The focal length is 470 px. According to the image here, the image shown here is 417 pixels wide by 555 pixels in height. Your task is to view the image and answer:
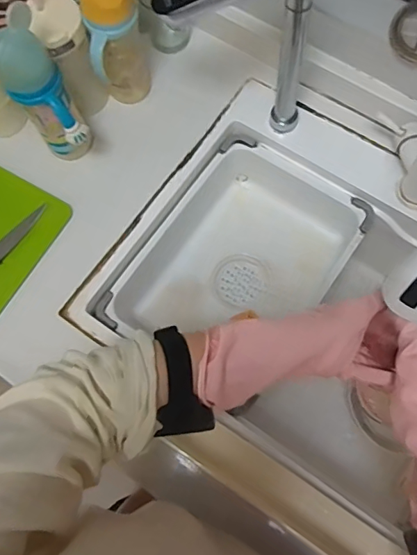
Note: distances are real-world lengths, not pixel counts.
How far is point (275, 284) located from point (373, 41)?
41.3 cm

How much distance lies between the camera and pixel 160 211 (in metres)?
0.69

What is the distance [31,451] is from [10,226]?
0.45 metres

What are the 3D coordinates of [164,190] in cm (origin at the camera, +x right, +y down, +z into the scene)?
(-6.2, -12.5, 68.6)

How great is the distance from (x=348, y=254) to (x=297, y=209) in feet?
0.53

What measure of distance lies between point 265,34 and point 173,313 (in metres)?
0.43

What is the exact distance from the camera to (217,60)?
72.5 cm

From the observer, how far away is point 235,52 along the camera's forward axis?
0.71m

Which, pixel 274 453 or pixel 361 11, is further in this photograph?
pixel 361 11

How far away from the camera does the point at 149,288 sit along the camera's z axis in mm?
747

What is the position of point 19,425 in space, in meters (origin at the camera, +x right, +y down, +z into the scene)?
(-0.127, 0.100, 0.326)

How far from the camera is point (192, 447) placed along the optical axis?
22.82 inches

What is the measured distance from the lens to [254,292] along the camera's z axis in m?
0.77

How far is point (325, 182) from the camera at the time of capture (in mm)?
706

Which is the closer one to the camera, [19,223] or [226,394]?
[226,394]

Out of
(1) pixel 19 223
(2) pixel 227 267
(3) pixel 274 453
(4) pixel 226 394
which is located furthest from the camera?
(2) pixel 227 267

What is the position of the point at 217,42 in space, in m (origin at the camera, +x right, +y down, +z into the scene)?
(0.015, -0.346, 0.700)

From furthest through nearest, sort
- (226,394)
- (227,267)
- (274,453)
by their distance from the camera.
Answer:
(227,267) → (274,453) → (226,394)

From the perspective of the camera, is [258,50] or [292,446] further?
[292,446]

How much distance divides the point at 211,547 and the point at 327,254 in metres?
0.48

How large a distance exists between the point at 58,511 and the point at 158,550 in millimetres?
105

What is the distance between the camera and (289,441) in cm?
83.4

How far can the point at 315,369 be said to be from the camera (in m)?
0.44
